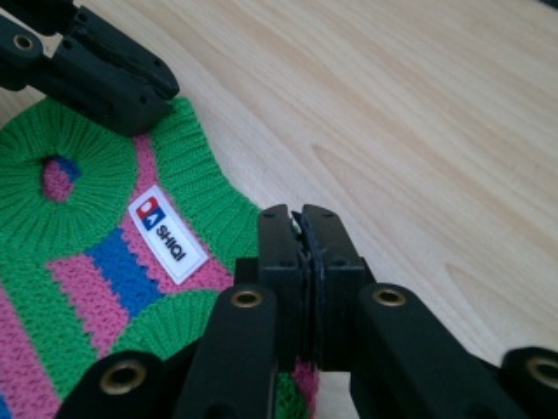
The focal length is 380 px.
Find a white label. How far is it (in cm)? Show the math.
Location: (171, 240)
Edges: (150, 246), (184, 222)
Size in the image = sqrt((184 - 150)**2 + (246 - 222)**2) = 42 px
Actual size ~ 1.4 cm
Distance from the camera = focal length * actual size / size in the image = 380 * 1.4 / 42 = 12.7 cm
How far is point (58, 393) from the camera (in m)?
0.097
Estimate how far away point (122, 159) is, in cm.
15.1
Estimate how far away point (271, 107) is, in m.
0.189
